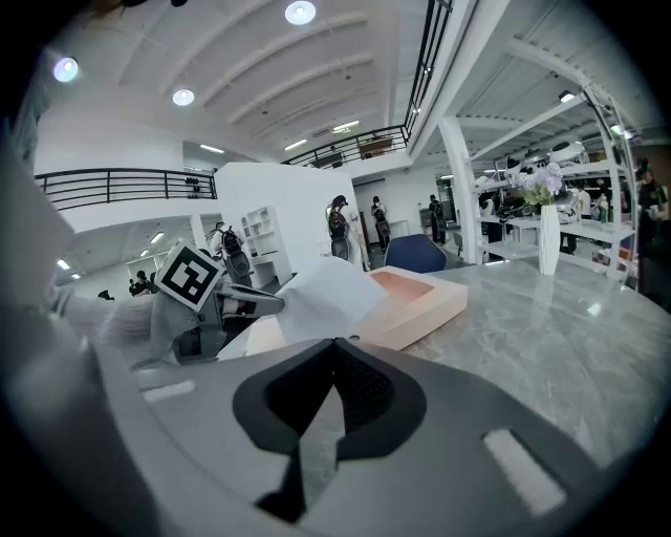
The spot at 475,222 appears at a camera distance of 1.79 metres.
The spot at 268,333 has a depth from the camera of 0.40 metres.
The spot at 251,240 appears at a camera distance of 3.76 metres.
